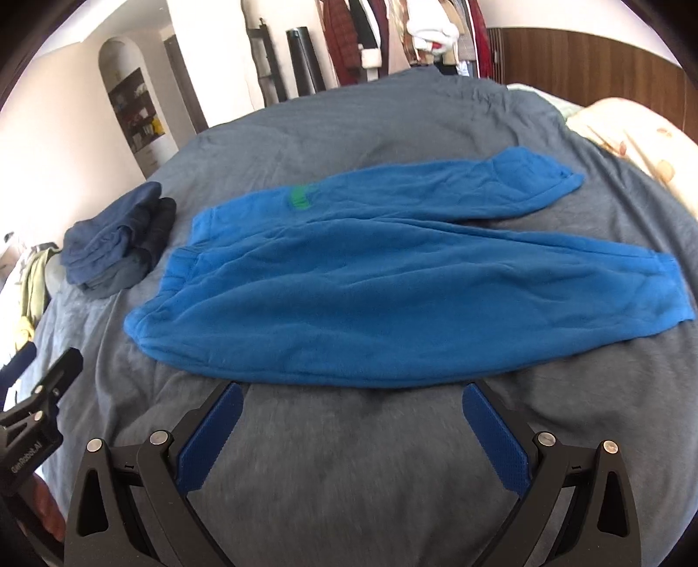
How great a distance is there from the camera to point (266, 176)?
42.9 centimetres

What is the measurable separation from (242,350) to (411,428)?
0.127 meters

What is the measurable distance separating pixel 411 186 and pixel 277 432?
0.301 m

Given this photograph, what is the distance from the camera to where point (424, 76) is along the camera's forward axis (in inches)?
37.37

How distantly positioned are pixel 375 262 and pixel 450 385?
0.113 metres

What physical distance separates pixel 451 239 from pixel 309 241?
0.124m

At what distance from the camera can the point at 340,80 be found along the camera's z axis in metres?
1.138

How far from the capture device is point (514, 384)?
0.150m

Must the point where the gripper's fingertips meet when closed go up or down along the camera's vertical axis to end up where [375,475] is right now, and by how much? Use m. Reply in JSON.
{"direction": "down", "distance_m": 0.055}

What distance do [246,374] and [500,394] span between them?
175mm

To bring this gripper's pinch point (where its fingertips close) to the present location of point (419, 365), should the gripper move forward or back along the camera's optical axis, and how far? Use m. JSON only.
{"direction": "forward", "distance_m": 0.029}

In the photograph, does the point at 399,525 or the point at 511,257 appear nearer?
the point at 399,525

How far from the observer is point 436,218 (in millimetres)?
251

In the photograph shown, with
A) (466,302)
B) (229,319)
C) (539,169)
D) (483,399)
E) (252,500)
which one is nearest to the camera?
(483,399)

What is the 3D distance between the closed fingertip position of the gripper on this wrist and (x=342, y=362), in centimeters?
3.9

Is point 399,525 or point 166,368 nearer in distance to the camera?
point 399,525

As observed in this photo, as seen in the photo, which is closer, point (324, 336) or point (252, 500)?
point (252, 500)

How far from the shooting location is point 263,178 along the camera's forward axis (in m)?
0.429

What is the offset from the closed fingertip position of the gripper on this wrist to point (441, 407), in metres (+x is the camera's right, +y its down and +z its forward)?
(0.050, 0.025, 0.014)

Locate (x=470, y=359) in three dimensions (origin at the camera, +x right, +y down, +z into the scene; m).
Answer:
(0.072, 0.036, 0.152)

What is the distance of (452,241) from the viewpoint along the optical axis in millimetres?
220

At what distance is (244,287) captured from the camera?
0.218 meters

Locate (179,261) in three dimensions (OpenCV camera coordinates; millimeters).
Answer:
(-207, -48, 273)

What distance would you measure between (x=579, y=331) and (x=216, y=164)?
0.792 metres

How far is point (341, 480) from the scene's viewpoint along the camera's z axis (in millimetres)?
122

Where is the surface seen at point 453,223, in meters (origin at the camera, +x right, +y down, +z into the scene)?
(0.093, -0.072, 0.233)

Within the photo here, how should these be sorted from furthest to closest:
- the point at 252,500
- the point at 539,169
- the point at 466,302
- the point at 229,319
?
1. the point at 539,169
2. the point at 229,319
3. the point at 466,302
4. the point at 252,500
